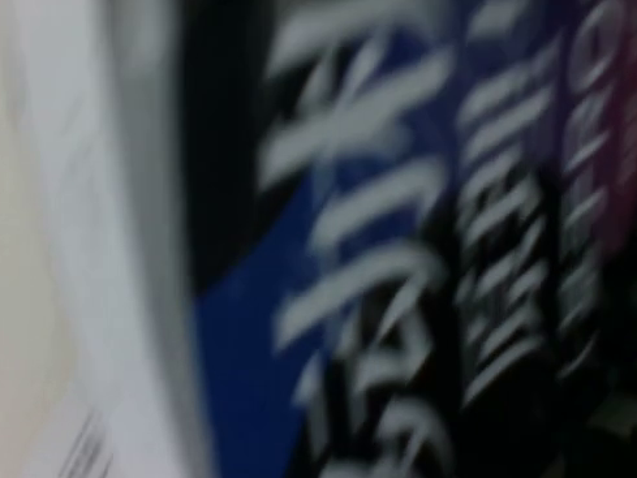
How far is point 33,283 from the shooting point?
0.301 metres

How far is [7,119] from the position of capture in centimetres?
33.9

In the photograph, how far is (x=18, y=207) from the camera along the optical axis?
318mm

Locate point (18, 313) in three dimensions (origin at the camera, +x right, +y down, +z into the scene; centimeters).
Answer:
(-11.2, 2.8, 29.6)

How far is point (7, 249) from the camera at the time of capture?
310 millimetres

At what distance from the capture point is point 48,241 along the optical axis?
0.308 metres

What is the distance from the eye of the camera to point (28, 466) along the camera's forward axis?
0.244m

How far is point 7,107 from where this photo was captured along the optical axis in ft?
1.123

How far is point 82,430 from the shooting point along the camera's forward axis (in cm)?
24.3

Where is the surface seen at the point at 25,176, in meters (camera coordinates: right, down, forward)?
(-0.120, -0.025, 0.324)

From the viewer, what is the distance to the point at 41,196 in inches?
12.54
